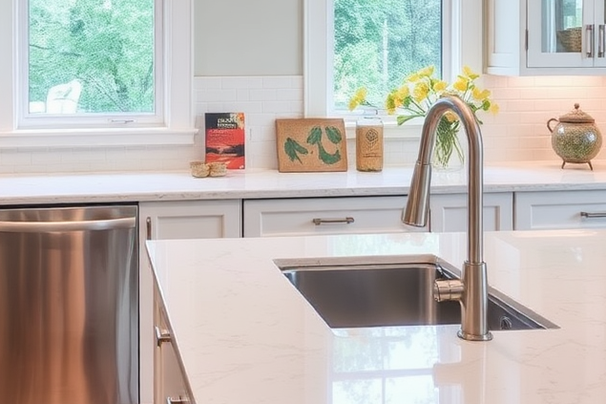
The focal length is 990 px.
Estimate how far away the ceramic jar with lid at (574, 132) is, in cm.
414.8
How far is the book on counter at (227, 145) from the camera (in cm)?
414.8
